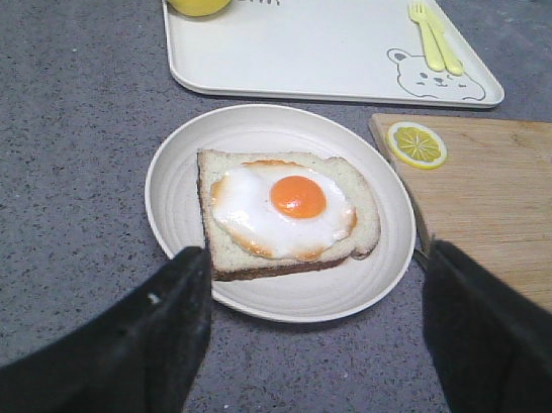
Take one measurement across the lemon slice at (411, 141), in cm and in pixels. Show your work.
Real size ≈ 5.8 cm
Edge pixels: (388, 128), (443, 161)
Size in pixels = √((443 − 388)² + (161 − 128)²) = 64 px
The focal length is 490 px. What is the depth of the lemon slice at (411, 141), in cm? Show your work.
Depth = focal length × real size / size in pixels = 490 × 5.8 / 64 = 44.4 cm
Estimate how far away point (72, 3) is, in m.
0.487
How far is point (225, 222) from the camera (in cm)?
33.1
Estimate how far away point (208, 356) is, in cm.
28.9
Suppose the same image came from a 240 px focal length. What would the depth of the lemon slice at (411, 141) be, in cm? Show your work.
Depth = focal length × real size / size in pixels = 240 × 5.8 / 64 = 21.8 cm
